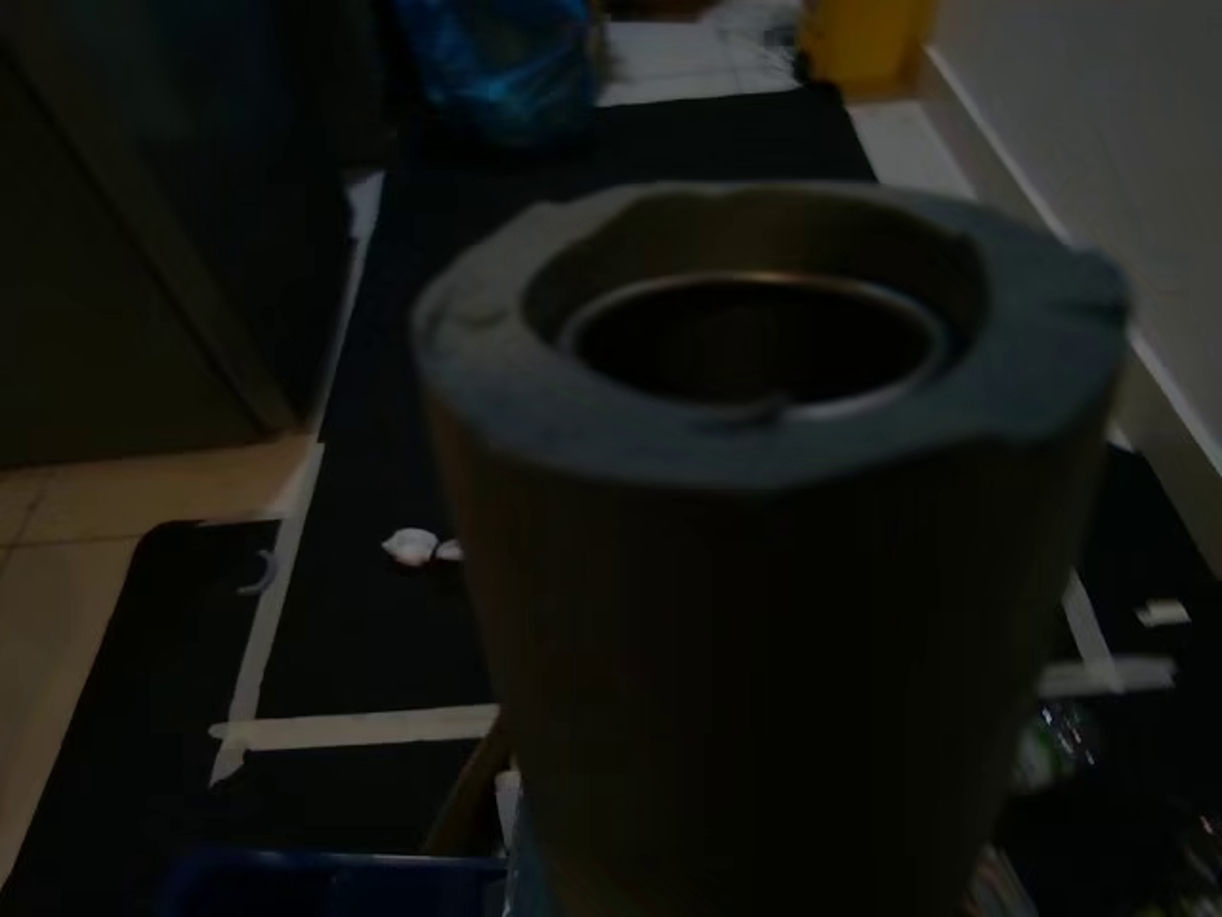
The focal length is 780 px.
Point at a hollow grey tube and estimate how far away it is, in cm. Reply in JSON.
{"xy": [770, 524], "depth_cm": 6.0}
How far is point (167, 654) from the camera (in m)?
0.895
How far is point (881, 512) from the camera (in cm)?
6.0
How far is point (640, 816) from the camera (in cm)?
7.7
